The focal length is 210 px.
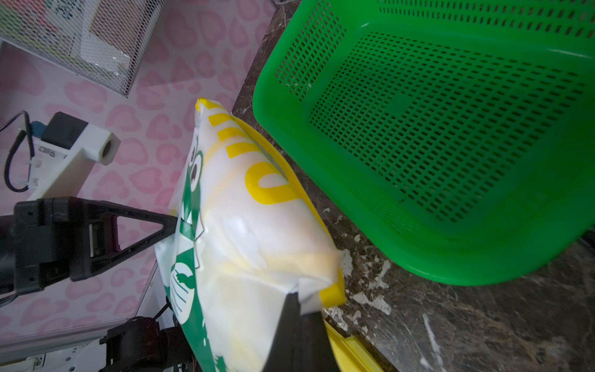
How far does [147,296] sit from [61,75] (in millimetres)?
560

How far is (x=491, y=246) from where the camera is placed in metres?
0.135

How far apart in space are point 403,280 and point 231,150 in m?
0.231

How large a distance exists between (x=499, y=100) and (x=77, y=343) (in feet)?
3.270

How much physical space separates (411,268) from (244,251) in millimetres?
125

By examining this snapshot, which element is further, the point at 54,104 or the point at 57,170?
the point at 54,104

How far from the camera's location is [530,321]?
0.576 feet

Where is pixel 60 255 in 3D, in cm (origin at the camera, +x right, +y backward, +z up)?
(-18.0, -16.0, -4.9)

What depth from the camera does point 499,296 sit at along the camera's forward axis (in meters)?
0.190

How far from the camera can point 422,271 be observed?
0.150m

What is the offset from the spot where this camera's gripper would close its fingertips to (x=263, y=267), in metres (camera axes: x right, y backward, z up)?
(-0.015, -0.002, 0.016)

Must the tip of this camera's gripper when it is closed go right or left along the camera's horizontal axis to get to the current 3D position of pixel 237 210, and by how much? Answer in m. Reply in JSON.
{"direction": "left", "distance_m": 0.032}

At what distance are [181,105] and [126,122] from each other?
0.129 meters

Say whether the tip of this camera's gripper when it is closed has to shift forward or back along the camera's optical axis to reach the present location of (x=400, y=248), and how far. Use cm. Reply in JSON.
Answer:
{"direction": "forward", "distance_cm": 6.6}

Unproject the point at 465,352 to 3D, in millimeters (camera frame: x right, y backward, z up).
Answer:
(161, -195, -145)

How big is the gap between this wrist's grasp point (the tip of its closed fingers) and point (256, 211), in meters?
0.045

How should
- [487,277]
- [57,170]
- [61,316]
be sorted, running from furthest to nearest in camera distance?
[61,316] → [57,170] → [487,277]

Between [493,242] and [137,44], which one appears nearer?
[493,242]

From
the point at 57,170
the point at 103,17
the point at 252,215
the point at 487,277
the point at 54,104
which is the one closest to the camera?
the point at 252,215

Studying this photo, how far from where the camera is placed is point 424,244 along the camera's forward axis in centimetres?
17.4

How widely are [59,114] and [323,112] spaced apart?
32.1cm

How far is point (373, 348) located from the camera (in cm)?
24.1

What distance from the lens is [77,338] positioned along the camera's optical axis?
22.15 inches

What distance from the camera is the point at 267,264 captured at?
0.314 feet

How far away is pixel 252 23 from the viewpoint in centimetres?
58.3

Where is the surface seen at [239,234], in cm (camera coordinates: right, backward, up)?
(-2.9, -10.9, -2.4)

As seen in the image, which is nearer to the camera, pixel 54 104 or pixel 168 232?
pixel 168 232
